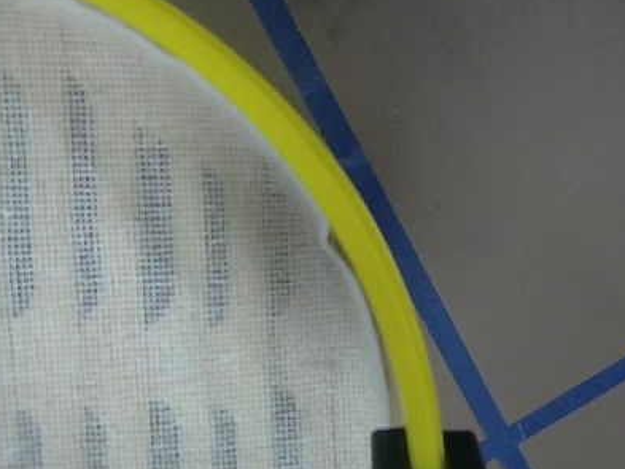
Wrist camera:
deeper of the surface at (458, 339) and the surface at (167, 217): The surface at (458, 339).
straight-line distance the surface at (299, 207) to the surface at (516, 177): 134 millimeters.
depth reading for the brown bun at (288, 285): Not in view.
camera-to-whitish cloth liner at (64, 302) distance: 175 millimeters.
